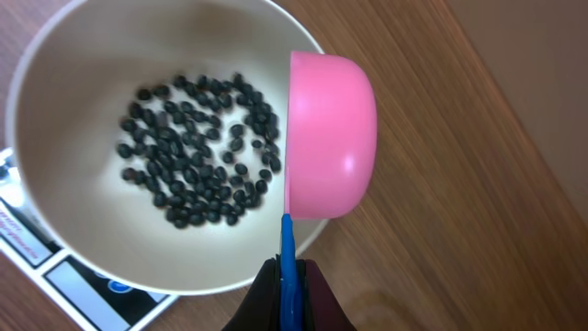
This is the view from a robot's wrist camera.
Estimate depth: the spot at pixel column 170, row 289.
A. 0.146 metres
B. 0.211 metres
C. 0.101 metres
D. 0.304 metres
A
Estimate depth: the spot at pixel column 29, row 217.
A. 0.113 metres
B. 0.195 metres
B
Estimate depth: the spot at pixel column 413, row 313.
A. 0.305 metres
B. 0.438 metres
A
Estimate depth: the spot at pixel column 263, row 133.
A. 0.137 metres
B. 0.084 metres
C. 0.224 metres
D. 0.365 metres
C
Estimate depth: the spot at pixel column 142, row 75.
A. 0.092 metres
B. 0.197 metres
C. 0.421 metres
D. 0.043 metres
B
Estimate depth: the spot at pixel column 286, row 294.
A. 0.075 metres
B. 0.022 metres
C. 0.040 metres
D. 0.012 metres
A
